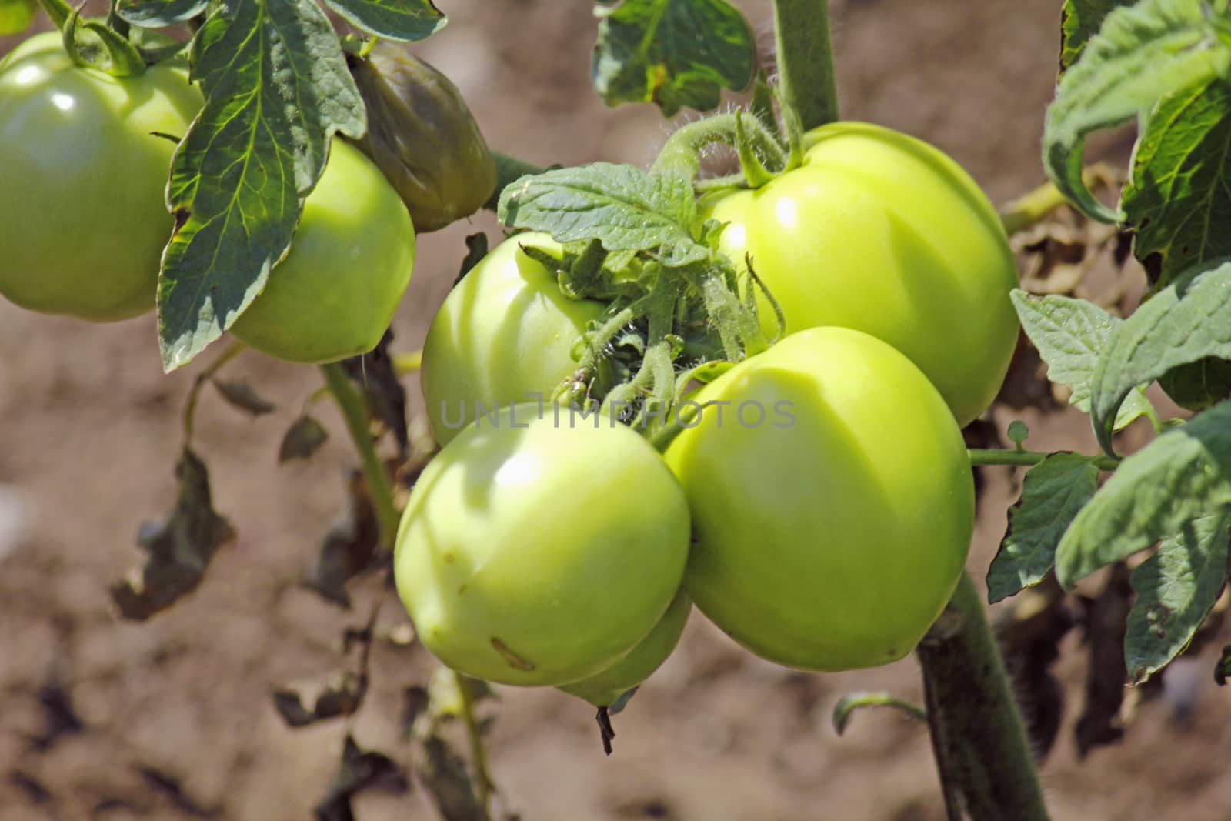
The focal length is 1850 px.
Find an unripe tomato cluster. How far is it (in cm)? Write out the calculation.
Location: (750, 468)
Edges: (415, 621), (1011, 276)
Size in pixels = √((1011 − 415)² + (621 − 276)²) = 689 px
Physical size ≈ 14.2 cm
Distance = focal length × physical size ÷ size in pixels = 1850 × 14.2 ÷ 689 = 38.1 cm
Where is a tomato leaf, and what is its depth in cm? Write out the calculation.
Location: (609, 209)
Edges: (502, 192), (691, 221)
Size in pixels = √((691 − 502)² + (221 − 192)²) = 191 px
Physical size ≈ 4.1 cm
Distance = focal length × physical size ÷ size in pixels = 1850 × 4.1 ÷ 191 = 39.7 cm
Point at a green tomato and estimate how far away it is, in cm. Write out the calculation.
Location: (824, 502)
Edges: (818, 328), (831, 667)
Size in pixels = √((831 − 818)² + (667 − 328)²) = 339 px
Physical size ≈ 7.0 cm
Distance = focal length × physical size ÷ size in pixels = 1850 × 7.0 ÷ 339 = 38.2 cm
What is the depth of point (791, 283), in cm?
42.0
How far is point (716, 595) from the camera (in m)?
0.388
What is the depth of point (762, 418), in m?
0.379
